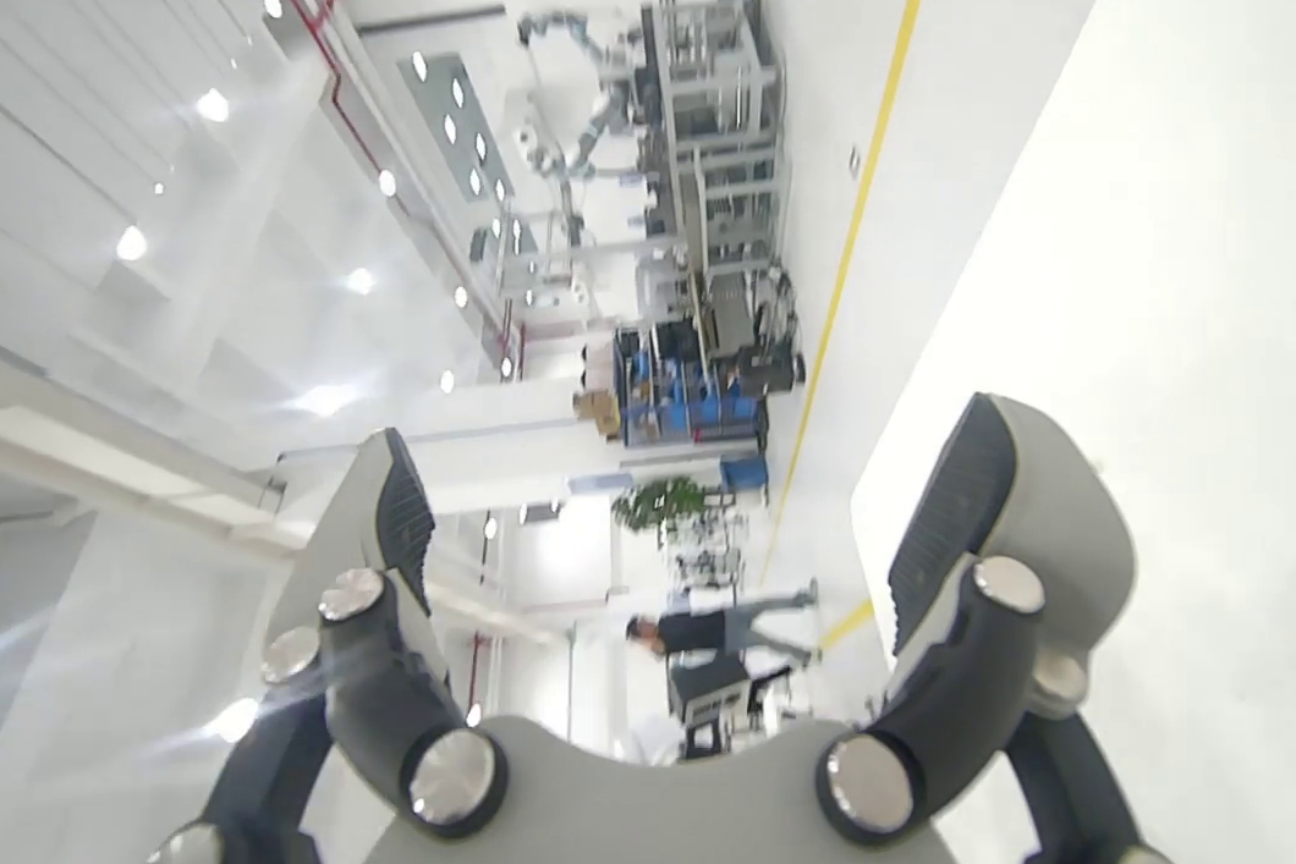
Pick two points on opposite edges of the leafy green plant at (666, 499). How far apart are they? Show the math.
Physical span ≈ 113.9 cm
Endpoints: (614, 516), (704, 488)
Apparent span = √((704 − 614)² + (516 − 488)²) = 94 px
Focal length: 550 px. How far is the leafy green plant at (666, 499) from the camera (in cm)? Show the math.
Distance from the camera = focal length × physical span ÷ apparent span = 550 × 113.9 ÷ 94 = 666.4 cm
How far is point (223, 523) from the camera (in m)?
5.223
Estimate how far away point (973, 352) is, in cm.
44.1
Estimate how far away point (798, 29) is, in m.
3.253
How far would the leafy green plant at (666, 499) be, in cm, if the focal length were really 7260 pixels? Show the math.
Distance from the camera = focal length × physical span ÷ apparent span = 7260 × 113.9 ÷ 94 = 8797.0 cm
